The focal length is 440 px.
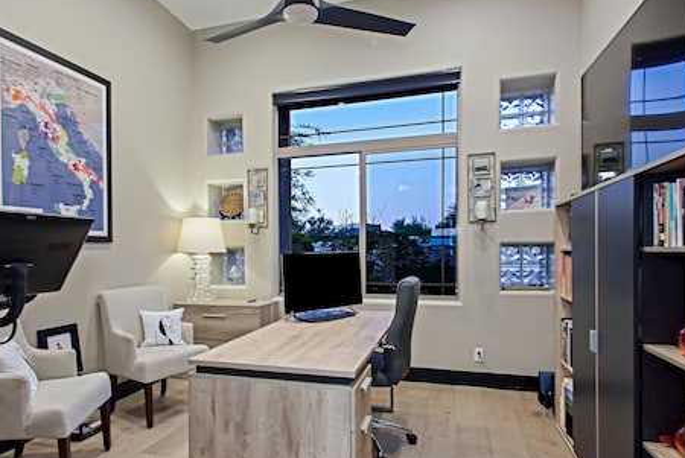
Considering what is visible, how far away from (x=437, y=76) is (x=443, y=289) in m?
1.99

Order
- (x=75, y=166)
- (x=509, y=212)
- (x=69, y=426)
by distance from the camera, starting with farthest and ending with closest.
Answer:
(x=509, y=212)
(x=75, y=166)
(x=69, y=426)

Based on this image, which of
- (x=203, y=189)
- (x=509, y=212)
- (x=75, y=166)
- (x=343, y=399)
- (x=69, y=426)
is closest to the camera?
(x=343, y=399)

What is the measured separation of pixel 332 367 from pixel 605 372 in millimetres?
1352

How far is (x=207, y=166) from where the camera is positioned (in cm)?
466

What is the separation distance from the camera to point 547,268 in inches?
157

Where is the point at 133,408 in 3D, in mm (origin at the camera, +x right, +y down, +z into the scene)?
(-1707, 1461, 3352)

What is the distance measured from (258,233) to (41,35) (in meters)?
2.46

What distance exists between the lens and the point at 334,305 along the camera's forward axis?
3.18 m

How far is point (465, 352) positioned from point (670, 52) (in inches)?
107

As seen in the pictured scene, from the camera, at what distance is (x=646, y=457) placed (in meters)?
1.82

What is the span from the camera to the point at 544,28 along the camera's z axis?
3919 millimetres

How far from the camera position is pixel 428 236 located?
14.0 feet

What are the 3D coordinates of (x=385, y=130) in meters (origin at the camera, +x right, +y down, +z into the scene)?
(0.41, -0.98, 4.44)

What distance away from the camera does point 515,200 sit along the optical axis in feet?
13.2

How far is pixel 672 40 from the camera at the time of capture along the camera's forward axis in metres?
1.98

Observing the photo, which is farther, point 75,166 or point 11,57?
point 75,166

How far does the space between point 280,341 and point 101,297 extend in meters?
1.87

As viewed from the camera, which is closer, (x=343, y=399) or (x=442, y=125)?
(x=343, y=399)

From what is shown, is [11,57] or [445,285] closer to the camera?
[11,57]

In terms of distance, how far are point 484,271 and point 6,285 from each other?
3552 mm

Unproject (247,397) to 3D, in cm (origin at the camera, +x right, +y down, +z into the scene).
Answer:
(-41, 73, 181)

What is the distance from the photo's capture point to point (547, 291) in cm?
388
